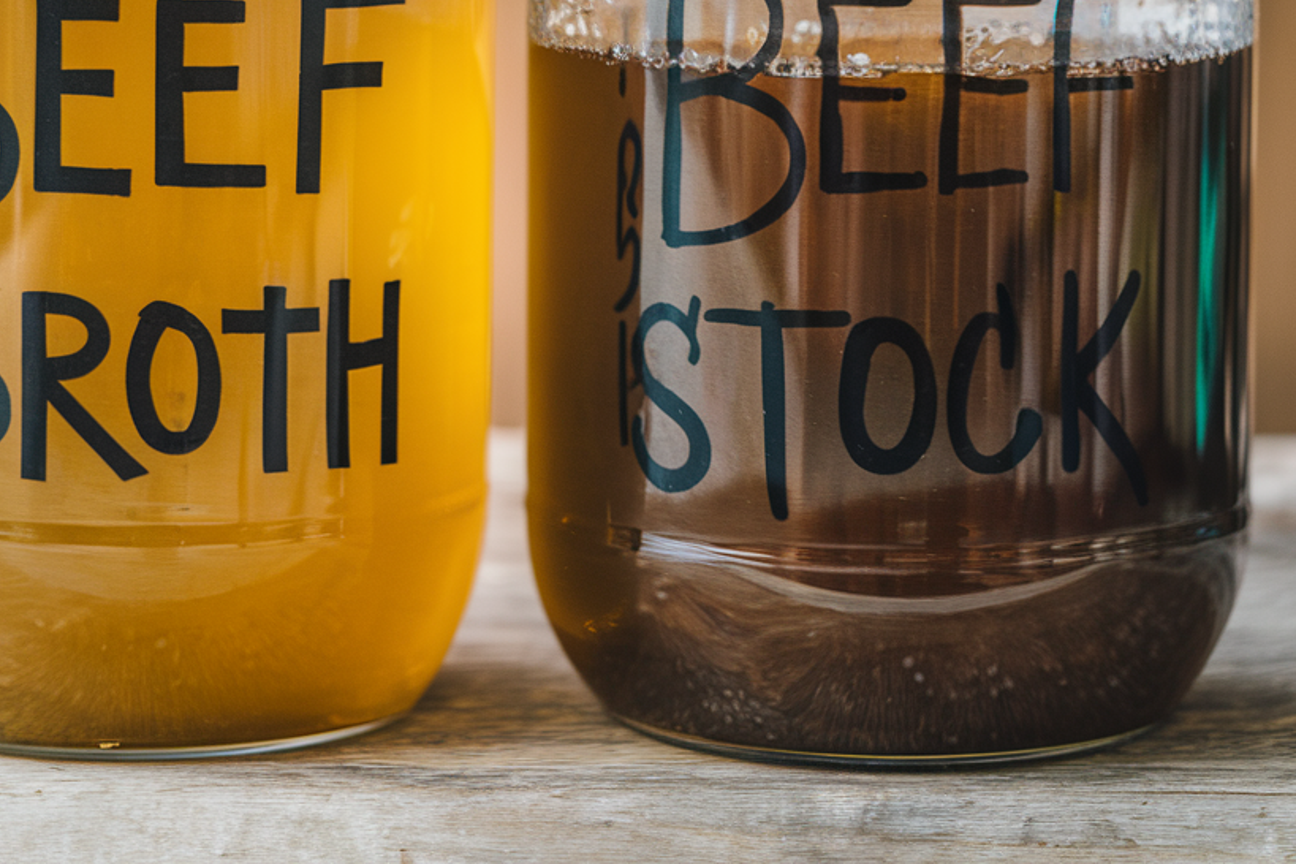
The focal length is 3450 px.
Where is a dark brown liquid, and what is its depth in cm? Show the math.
Location: (890, 404)
Opposite edges: (534, 418), (1244, 390)
Span in pixels = √((1244 − 534)² + (418 − 390)²) = 711 px
True span ≈ 13.9 cm
Distance from the camera = focal length × true span / span in pixels = 3450 × 13.9 / 711 = 67.4 cm
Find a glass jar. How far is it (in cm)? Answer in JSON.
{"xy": [896, 141], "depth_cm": 66.4}
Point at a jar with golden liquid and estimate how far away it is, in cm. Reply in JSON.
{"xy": [147, 132], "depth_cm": 67.1}
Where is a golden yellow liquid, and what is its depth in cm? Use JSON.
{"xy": [223, 513], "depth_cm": 68.0}
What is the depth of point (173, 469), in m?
0.678
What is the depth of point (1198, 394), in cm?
69.4
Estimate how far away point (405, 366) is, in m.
0.698
